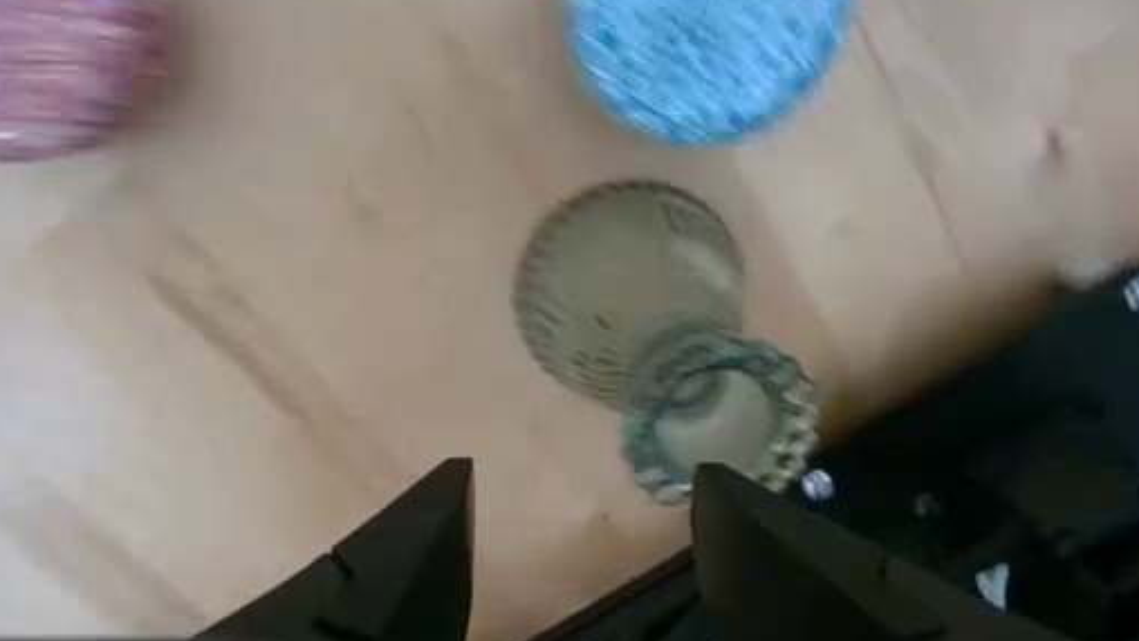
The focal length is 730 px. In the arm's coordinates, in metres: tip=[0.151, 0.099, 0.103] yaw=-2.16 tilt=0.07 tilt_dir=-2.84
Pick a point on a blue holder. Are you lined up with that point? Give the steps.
Blue holder: at (707, 50)
Where the gripper would land: (537, 279)
Offset right in the image ≈ 0.034 m
Offset up in the image ≈ 0.062 m
Image right, in the arm's axes = (cos(yaw), sin(yaw)) = (cos(-2.16), sin(-2.16)) = (-0.556, -0.831)
Image up, in the arm's axes = (-sin(yaw), cos(yaw)) = (0.831, -0.556)
Move = offset right * image right + offset up * image up = 0.034 * (-0.556, -0.831) + 0.062 * (0.831, -0.556) = (0.033, -0.063) m
Target = tip + move = (0.151, 0.099) + (0.033, -0.063) = (0.184, 0.036) m
Distance to move = sqrt(0.033^2 + (-0.063)^2) = 0.071 m
Lined up (within 0.02 m)? 0.071 >= 0.02, so no
